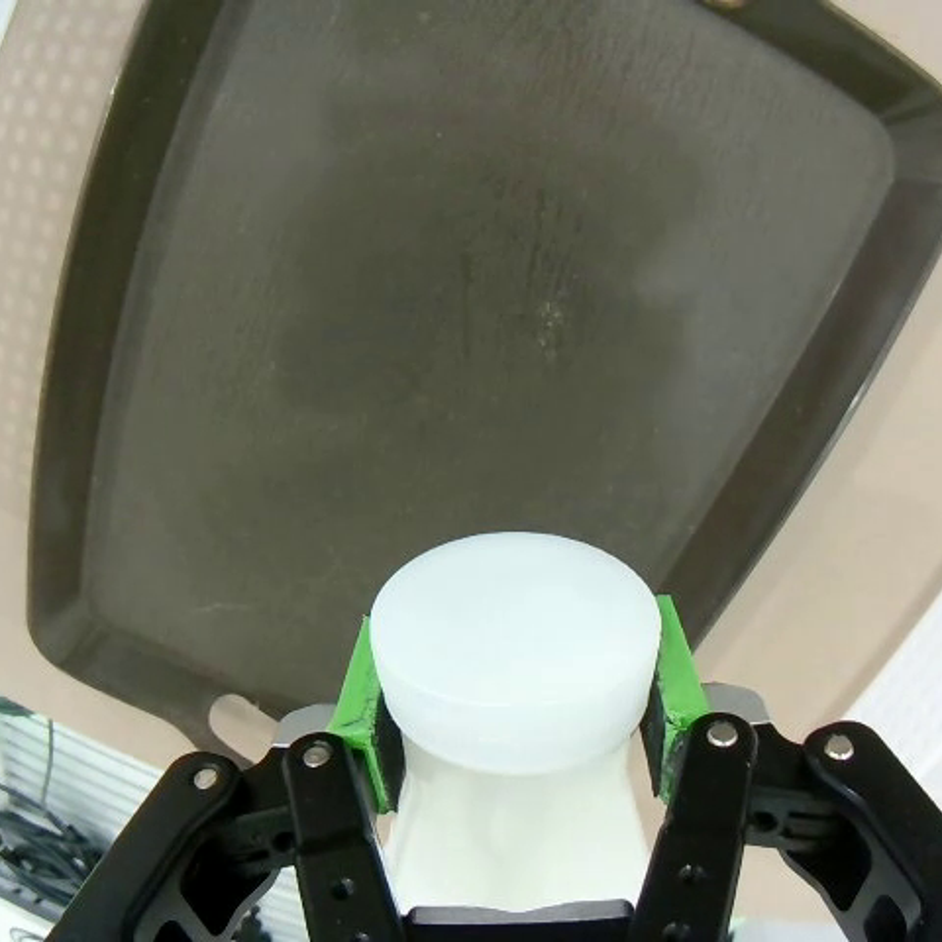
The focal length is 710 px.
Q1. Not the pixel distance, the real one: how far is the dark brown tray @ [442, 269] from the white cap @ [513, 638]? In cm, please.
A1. 16

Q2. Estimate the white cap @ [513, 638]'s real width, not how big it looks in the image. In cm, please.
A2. 5

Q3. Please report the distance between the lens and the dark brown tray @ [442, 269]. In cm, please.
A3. 24

